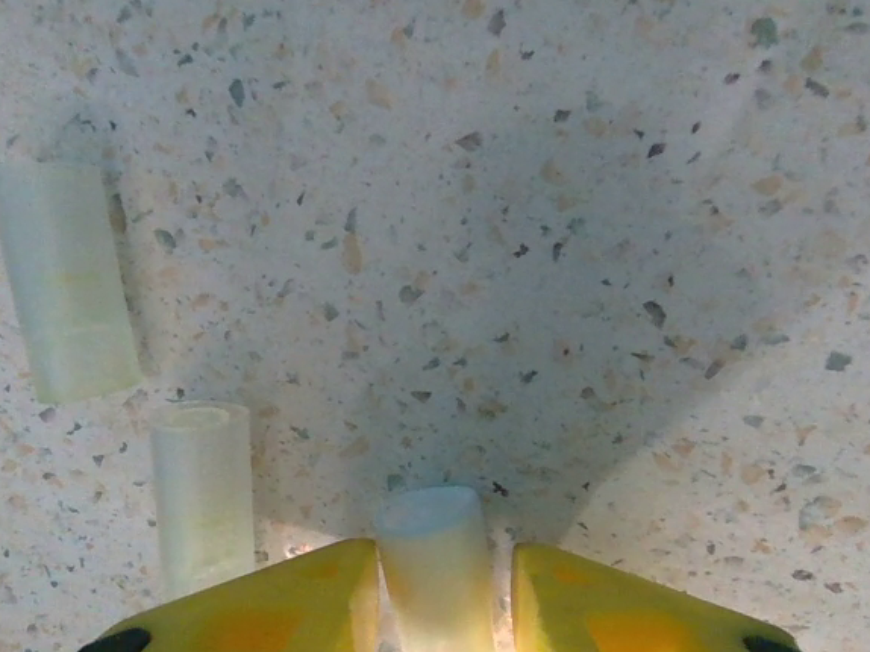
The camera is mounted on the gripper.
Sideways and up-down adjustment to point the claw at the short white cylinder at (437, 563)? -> For a straight-on approach to the short white cylinder at (437, 563), shift the end effector 0.1 cm left and 0.7 cm up.
